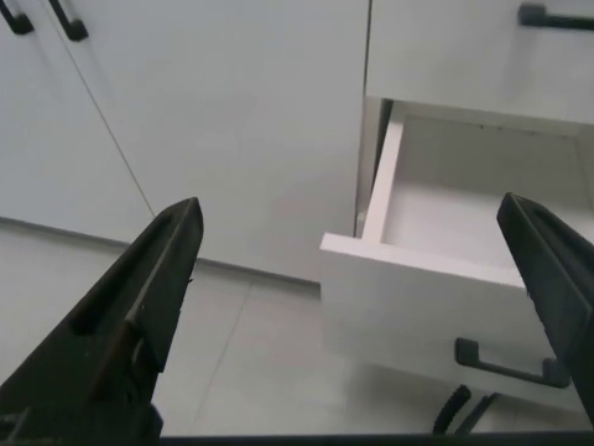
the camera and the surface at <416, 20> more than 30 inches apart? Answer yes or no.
no
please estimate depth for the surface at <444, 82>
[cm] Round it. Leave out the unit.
39
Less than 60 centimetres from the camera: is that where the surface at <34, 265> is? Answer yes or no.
no
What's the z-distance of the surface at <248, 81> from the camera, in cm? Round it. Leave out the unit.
45
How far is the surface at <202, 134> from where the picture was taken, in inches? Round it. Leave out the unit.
21
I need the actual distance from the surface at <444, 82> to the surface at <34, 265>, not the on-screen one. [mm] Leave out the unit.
987
